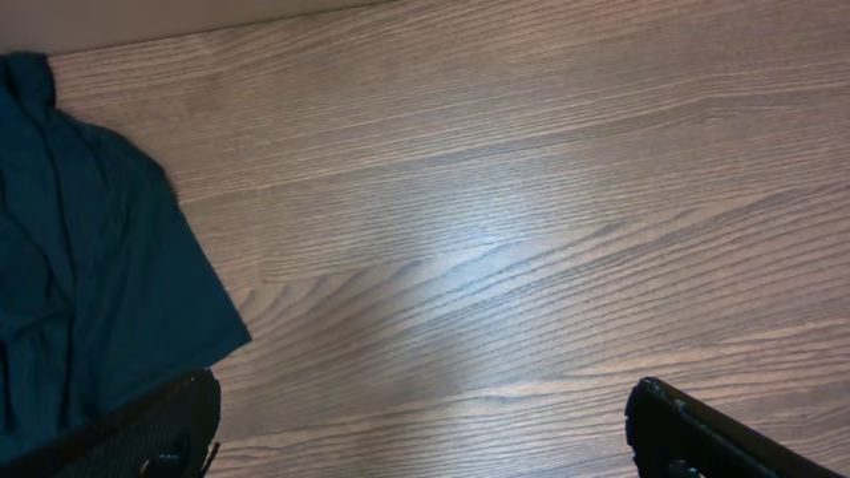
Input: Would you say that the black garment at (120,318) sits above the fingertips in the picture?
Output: Yes.
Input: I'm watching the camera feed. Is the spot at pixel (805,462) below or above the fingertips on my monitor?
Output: The spot at pixel (805,462) appears below the fingertips in the frame.
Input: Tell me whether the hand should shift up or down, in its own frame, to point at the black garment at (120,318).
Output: It's down.
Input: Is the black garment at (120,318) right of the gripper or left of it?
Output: Going by the photo, left.
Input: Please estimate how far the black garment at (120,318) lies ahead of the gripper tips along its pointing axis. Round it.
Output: 23 cm ahead.
